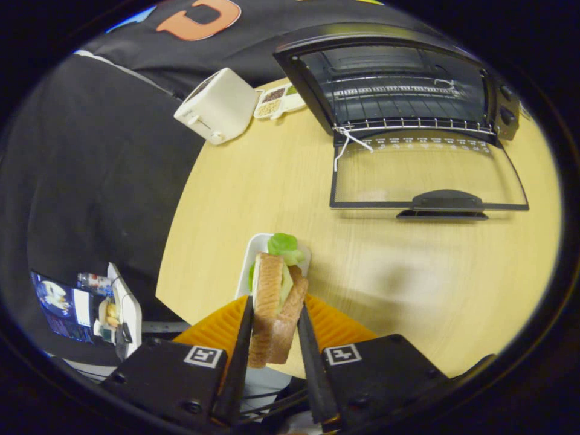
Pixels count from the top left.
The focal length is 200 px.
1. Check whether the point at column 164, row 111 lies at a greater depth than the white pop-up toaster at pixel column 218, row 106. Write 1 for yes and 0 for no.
1
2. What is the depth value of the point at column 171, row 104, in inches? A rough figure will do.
I'd estimate 25 inches.
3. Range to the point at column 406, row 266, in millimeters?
It's about 184 millimeters away.
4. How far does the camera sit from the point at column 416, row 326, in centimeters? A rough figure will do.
I'd estimate 15 centimeters.
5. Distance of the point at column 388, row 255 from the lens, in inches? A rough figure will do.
Roughly 8 inches.
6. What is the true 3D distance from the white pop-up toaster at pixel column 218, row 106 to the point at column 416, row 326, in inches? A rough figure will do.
About 20 inches apart.
